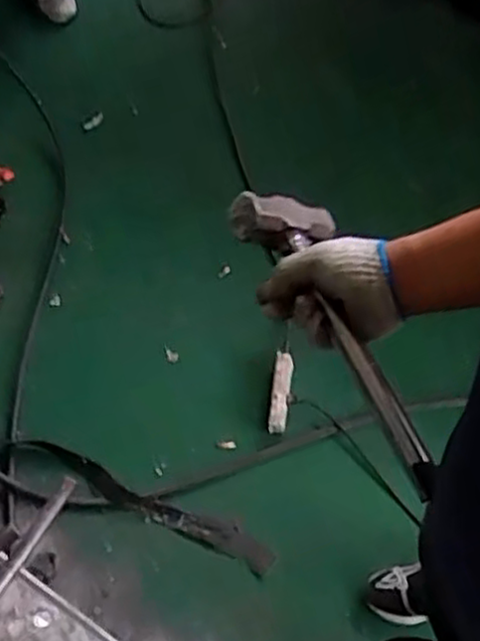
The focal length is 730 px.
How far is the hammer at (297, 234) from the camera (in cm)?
66.8
